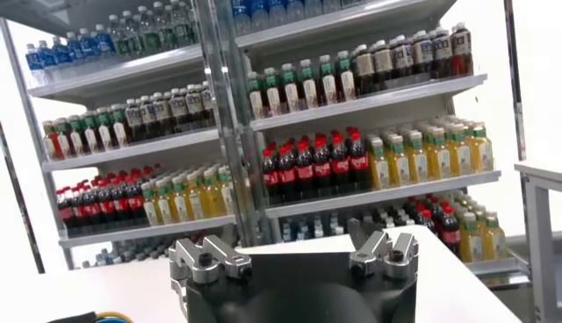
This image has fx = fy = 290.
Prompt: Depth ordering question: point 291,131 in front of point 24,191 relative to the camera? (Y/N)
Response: Y

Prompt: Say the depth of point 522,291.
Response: 3.3 feet, roughly.

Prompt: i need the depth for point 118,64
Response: 4.1 feet or so.

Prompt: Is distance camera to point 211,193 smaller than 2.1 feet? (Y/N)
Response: N

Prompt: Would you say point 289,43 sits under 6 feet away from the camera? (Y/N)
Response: Y

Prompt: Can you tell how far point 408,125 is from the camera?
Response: Close to 4.4 feet.

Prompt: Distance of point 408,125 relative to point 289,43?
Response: About 2.2 feet.

